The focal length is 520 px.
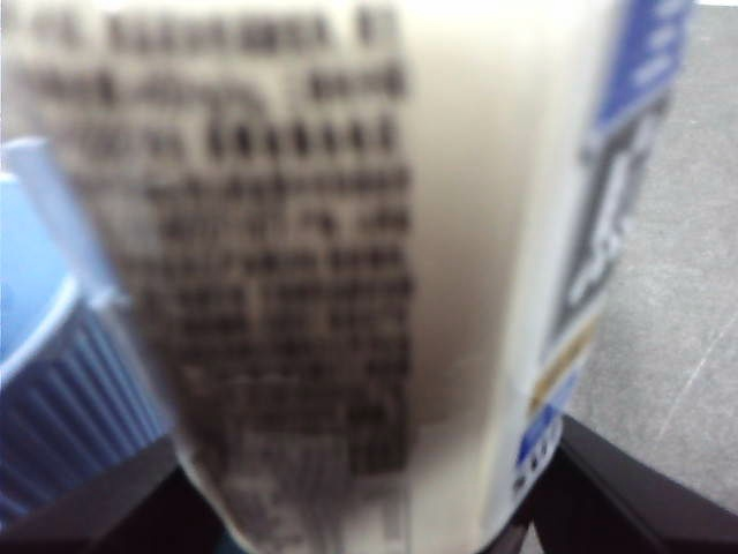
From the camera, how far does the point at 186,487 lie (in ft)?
0.282

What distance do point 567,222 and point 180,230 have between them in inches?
1.75

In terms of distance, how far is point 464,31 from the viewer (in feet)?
0.142

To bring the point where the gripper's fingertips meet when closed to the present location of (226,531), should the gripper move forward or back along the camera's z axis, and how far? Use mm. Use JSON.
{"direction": "back", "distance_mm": 47}

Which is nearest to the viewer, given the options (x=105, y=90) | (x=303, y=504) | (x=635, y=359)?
(x=105, y=90)

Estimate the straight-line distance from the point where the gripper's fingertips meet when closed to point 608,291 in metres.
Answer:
0.156

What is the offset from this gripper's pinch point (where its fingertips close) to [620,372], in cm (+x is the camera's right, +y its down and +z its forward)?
(9.5, 0.9, 8.4)

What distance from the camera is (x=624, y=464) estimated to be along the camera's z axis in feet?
0.276

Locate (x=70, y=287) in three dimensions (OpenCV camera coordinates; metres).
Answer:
(-0.053, 0.002, 0.090)

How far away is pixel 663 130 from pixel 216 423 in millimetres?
353

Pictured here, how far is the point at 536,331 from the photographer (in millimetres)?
68

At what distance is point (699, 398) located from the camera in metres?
0.197

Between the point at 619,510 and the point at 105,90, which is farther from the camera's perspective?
the point at 619,510

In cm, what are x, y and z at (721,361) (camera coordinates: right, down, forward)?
(13.7, 3.4, 20.9)

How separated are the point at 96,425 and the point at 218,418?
0.057 meters

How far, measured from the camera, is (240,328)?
5.4cm

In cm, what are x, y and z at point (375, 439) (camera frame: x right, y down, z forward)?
(0.0, 1.9, 6.2)

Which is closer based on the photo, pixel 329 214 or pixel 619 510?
pixel 329 214

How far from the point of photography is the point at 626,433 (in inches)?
7.43

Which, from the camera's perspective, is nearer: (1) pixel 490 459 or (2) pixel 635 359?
(1) pixel 490 459

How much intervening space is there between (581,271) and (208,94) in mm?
76

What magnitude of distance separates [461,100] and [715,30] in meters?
0.520

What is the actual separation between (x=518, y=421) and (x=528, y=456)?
0.041 feet

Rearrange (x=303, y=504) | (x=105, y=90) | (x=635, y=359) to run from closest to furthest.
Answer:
(x=105, y=90), (x=303, y=504), (x=635, y=359)

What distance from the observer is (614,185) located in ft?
0.618

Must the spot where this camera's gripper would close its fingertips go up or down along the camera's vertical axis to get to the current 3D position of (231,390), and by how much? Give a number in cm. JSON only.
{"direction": "up", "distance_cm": 1.7}

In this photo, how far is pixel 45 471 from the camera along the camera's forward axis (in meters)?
0.094
